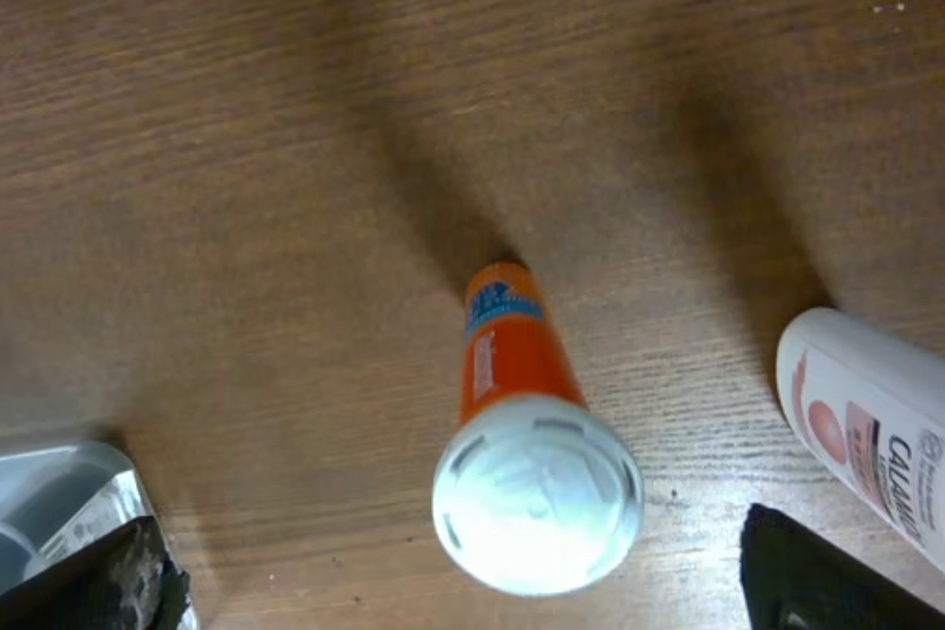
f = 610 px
Operator: Along the approach axis only, how far from the fingertips to the white bottle at pixel x=917, y=430?
Robot: 5.6 cm
Operator: lateral offset of the white cap at pixel x=536, y=498 from the gripper fingers?
Robot: Right 1.7 cm
Operator: What is the depth value of the white cap at pixel x=536, y=498?
Robot: 9.4 cm
Operator: Vertical offset of the white cap at pixel x=536, y=498 w.r.t. gripper axis, gripper frame.
Robot: Up 0.8 cm
Operator: Tell me whether the white bottle at pixel x=917, y=430 is left or right of the end effector.
Robot: Right
